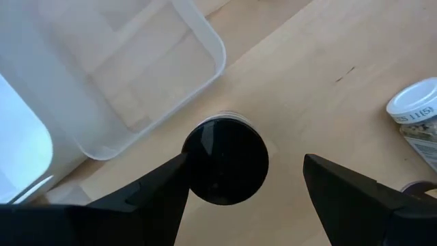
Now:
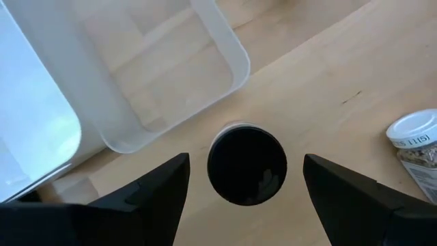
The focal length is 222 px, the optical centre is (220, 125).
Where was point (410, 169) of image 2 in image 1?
[415, 145]
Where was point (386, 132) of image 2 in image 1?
[386, 108]
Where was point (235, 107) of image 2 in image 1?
[222, 97]
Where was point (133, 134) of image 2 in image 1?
[119, 137]
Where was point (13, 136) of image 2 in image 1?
out of view
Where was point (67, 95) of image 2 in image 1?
[33, 105]
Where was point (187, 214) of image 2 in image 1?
[184, 212]
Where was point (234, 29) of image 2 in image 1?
[209, 15]
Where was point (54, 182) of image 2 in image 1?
[47, 193]
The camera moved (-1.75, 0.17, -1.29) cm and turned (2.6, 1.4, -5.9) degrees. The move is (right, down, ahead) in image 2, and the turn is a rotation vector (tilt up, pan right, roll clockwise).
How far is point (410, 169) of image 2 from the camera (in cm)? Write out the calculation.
Match in image 1: (415, 145)
Lens distortion: small
Corrected for the turn = (415, 145) rotated by (-2.6, -1.4, 5.9) degrees = (403, 174)
Disparity in x = 403 − 410 = -7 px, too small to triangulate
Estimated depth ≈ 21.6 cm
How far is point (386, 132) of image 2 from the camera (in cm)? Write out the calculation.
Match in image 1: (386, 108)
Lens distortion: small
Corrected for the turn = (386, 108) rotated by (-2.6, -1.4, 5.9) degrees = (378, 135)
Disparity in x = 378 − 386 = -8 px, too small to triangulate
Estimated depth ≈ 23.0 cm
